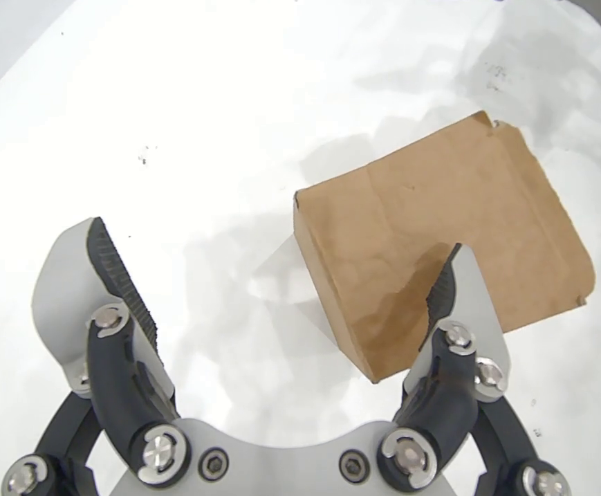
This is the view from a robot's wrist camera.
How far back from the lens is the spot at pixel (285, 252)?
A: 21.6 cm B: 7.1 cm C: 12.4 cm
A
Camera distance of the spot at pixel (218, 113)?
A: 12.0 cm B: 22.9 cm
B
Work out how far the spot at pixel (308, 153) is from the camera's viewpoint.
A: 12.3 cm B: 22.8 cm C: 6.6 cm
B
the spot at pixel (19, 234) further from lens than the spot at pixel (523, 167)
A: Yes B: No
A
